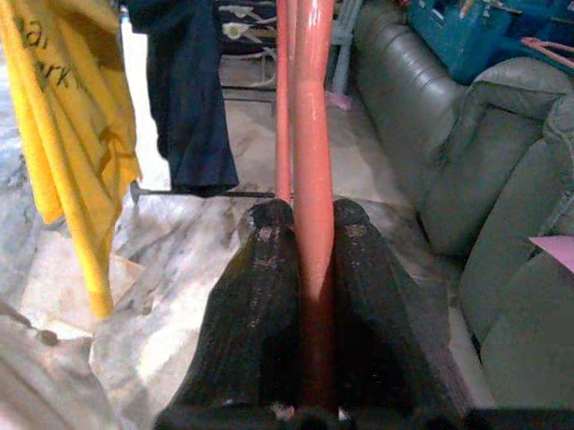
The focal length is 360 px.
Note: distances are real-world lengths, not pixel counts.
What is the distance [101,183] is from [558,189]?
713mm

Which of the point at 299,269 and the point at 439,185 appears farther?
the point at 439,185

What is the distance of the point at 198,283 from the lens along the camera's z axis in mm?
925

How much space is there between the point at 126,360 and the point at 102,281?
12.85 inches

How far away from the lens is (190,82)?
1.646 feet

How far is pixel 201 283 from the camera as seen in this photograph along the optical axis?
3.039 ft

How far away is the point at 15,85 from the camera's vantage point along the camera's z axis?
37.4 centimetres

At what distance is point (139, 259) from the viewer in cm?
96.4

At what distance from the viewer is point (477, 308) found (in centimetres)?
83.0

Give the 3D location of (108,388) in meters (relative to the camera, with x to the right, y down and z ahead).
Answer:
(-0.366, 0.359, 0.731)

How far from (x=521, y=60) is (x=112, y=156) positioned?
80.8cm

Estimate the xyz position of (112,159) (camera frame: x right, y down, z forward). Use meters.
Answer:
(-0.276, -0.083, 0.563)

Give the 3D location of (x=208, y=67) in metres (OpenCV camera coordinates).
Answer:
(-0.112, -0.201, 0.502)

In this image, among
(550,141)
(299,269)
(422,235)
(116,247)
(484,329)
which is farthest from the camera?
(422,235)

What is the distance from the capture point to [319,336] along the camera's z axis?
0.068 m

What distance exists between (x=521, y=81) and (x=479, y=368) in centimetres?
63.0

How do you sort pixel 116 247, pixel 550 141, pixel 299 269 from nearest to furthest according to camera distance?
pixel 299 269, pixel 550 141, pixel 116 247

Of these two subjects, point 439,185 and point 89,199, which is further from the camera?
point 439,185

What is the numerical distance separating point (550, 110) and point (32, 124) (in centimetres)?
78.6

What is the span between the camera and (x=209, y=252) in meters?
1.003

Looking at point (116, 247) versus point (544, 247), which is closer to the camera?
point (544, 247)

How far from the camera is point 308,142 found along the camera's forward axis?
8.1cm
